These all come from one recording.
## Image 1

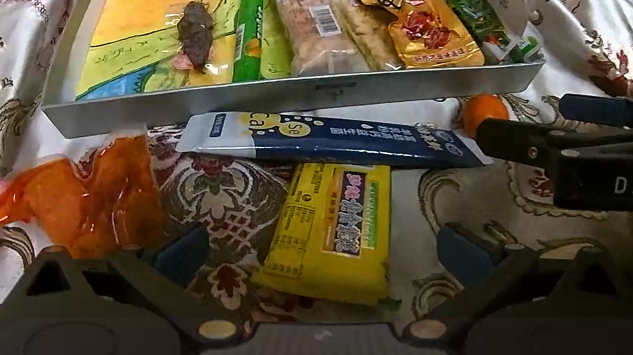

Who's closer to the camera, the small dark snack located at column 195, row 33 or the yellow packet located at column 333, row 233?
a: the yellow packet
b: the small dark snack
a
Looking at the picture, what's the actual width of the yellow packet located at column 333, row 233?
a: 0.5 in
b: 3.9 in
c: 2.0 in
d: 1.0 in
c
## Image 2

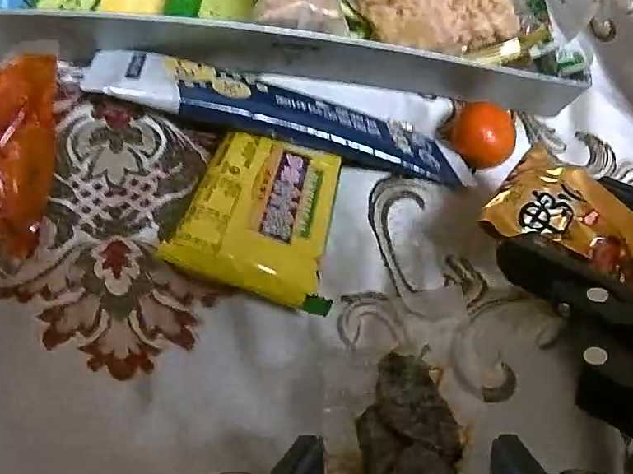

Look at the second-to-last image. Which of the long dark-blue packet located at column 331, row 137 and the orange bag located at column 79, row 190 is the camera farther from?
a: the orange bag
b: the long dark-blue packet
b
